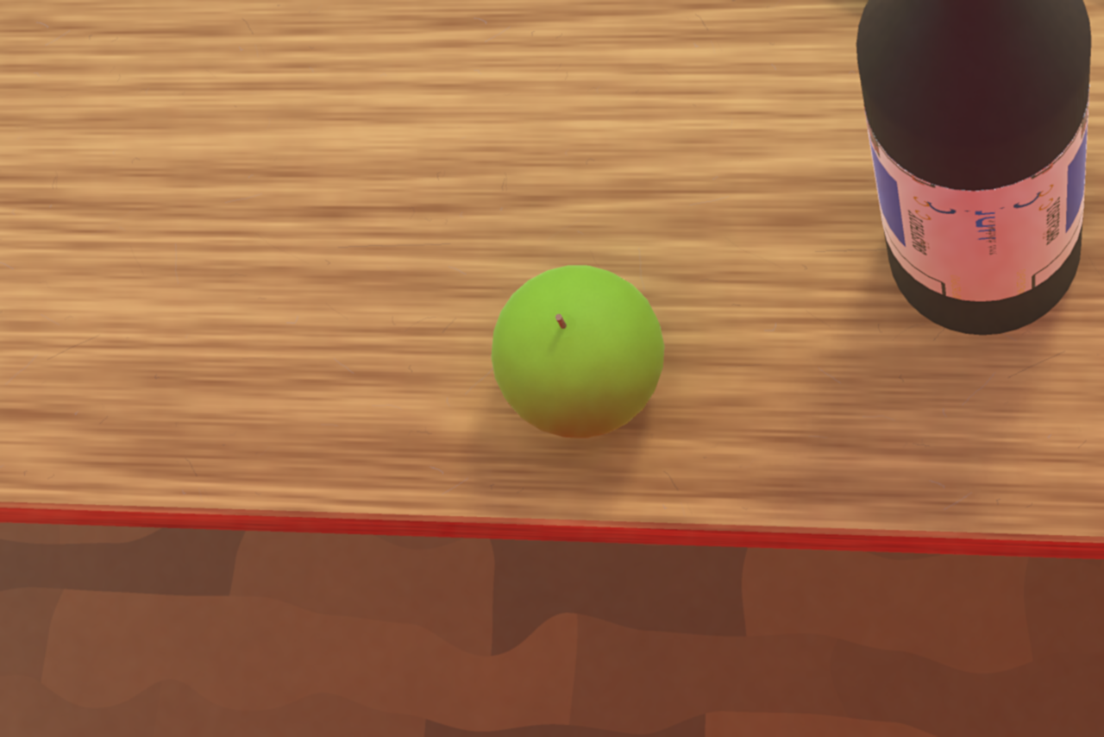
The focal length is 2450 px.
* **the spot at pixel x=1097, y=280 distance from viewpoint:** 96.3 centimeters
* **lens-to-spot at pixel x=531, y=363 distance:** 93.4 centimeters
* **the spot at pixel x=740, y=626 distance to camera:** 173.5 centimeters
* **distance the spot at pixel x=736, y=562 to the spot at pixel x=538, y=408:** 83.0 centimeters
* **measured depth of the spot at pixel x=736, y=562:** 175.0 centimeters
